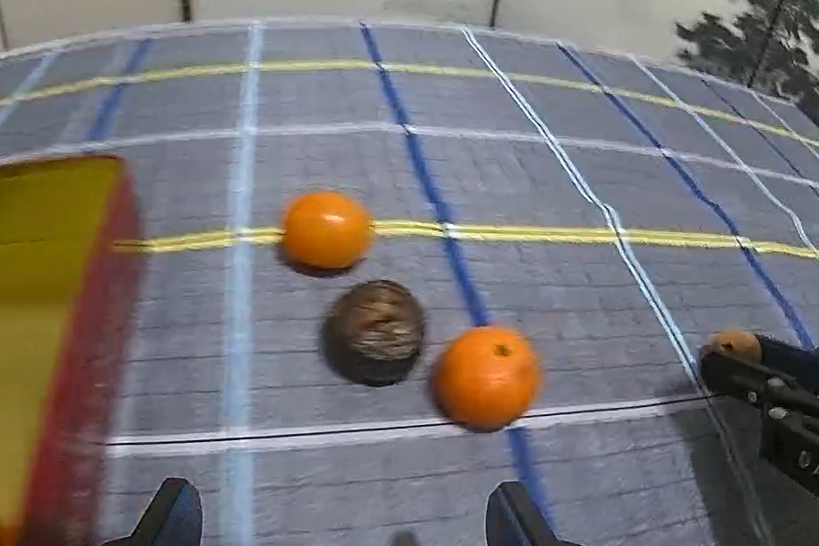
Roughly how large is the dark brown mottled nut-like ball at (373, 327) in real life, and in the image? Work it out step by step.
Actual span ≈ 3.9 cm
Opposite edges: (373, 281), (373, 384)
Span in pixels = 384 - 281 = 103 px
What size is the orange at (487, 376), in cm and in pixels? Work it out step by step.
Actual span ≈ 4.0 cm
Opposite edges: (448, 416), (525, 339)
Span in pixels = √((525 - 448)² + (416 - 339)²) = 109 px
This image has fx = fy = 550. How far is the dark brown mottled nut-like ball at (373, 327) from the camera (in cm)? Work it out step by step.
Distance from the camera = focal length × actual span / span in pixels = 550 × 3.9 / 103 = 20.8 cm
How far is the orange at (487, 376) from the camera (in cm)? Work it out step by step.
Distance from the camera = focal length × actual span / span in pixels = 550 × 4.0 / 109 = 20.2 cm
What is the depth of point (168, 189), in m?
0.286
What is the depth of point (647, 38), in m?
0.716
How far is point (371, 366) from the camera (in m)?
0.200
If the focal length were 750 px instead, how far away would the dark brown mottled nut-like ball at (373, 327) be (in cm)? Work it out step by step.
Distance from the camera = focal length × actual span / span in pixels = 750 × 3.9 / 103 = 28.4 cm
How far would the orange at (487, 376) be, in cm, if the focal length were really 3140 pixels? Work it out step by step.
Distance from the camera = focal length × actual span / span in pixels = 3140 × 4.0 / 109 = 115.2 cm
